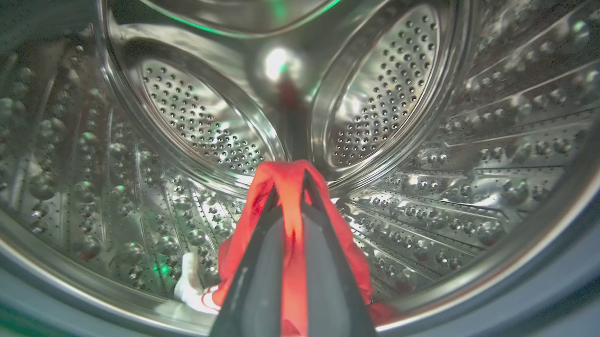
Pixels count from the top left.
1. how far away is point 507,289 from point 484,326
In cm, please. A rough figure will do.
3 centimetres
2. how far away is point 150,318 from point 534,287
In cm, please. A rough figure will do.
26 centimetres
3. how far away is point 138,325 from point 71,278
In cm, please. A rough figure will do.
6 centimetres
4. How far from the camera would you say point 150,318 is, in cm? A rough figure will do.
18 centimetres
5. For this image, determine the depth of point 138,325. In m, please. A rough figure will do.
0.17 metres
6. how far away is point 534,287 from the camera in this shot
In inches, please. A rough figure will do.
5 inches
